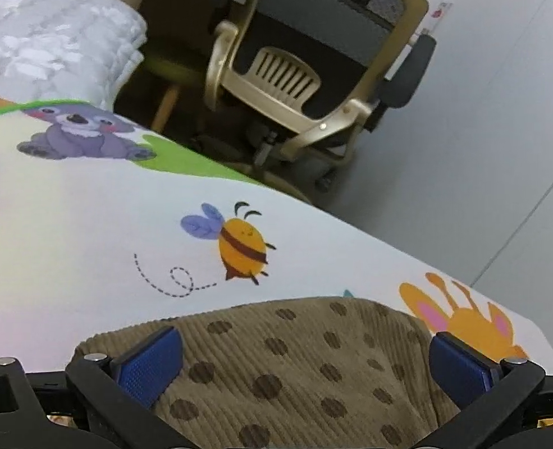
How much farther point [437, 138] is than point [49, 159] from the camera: 987 millimeters.
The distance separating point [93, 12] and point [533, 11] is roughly 1163 millimeters.
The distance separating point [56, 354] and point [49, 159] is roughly 151 millimeters.
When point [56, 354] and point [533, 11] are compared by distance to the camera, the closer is point [56, 354].
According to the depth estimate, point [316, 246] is 345 millimeters from the camera.
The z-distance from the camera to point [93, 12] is 684 millimeters.
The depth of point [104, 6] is 770 millimeters.
